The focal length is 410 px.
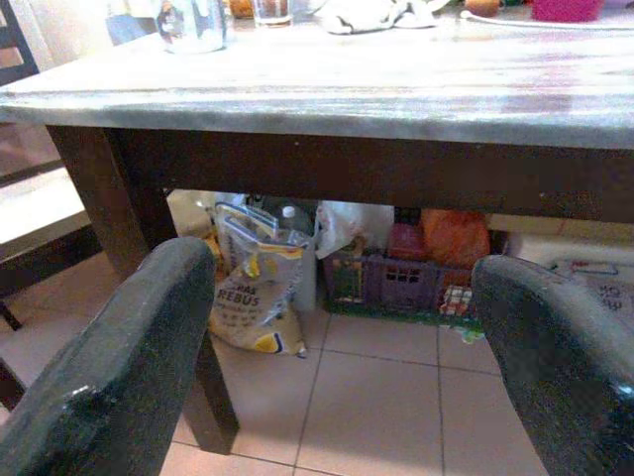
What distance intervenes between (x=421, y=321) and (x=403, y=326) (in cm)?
4.7

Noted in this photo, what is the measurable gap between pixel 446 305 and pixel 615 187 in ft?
2.438

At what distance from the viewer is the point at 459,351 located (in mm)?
956

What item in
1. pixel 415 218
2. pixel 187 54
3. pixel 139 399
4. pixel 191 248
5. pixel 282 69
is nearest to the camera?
pixel 139 399

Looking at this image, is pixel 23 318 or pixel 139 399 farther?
pixel 23 318

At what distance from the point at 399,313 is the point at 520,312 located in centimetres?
98.0

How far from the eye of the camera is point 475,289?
0.102m

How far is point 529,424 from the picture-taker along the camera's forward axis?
8.0cm

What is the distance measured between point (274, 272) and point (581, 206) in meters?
0.619

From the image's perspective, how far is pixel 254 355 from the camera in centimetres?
96.5

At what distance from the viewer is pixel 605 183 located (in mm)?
295

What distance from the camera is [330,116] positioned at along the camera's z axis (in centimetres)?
27.2

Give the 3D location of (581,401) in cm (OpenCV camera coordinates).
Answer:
(4.1, 2.6, 6.3)

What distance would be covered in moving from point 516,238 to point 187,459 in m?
0.818

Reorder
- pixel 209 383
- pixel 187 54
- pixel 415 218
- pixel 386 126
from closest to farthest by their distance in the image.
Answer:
pixel 386 126 < pixel 187 54 < pixel 209 383 < pixel 415 218

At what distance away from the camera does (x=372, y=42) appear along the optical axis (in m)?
0.440

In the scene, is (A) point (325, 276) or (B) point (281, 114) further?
(A) point (325, 276)

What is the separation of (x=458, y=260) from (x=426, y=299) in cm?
13.8

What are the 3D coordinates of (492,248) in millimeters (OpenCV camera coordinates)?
(403, 25, 938)

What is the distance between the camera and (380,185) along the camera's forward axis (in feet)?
1.113

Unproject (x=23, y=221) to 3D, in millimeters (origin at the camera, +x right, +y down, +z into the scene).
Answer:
(-515, -28, 689)

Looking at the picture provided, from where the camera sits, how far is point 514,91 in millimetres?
283

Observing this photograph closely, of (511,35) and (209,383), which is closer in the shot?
(511,35)
